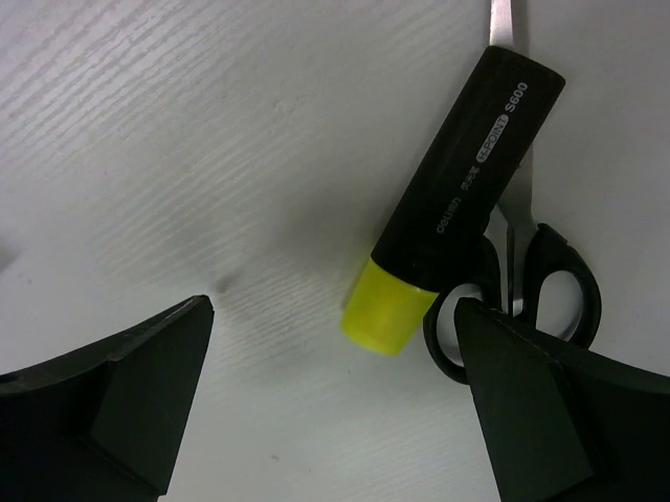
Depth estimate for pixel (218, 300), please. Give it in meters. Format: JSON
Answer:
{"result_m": 0.159}
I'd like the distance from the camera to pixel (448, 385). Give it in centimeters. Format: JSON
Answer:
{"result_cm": 17.4}
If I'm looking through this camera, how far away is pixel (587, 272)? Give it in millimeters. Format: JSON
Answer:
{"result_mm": 143}
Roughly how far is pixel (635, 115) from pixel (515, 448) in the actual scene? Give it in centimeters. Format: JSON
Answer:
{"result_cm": 10.8}
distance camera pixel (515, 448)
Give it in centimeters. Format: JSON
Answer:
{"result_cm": 10.0}
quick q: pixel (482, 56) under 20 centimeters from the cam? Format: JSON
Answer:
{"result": true}
